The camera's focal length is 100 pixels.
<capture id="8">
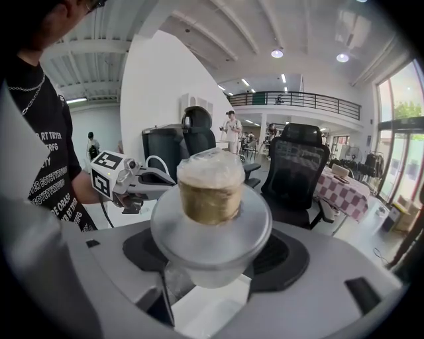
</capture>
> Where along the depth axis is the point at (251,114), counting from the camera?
approx. 5.35 m
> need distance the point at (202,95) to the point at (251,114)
approx. 3.92 m
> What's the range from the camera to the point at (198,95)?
approx. 2.47 m
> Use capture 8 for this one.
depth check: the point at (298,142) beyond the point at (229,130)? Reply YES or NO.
NO
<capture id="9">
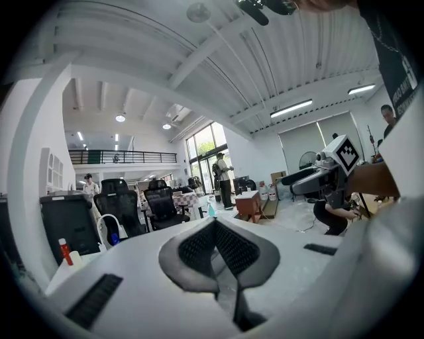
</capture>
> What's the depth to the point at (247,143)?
approx. 4.57 m
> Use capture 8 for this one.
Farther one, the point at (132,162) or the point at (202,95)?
the point at (202,95)
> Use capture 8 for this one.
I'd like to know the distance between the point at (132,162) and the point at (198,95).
approx. 3.07 m
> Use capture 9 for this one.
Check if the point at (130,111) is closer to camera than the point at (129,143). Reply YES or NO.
YES
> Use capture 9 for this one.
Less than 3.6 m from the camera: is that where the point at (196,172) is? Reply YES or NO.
NO
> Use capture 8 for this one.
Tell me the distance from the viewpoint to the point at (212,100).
approx. 2.99 m
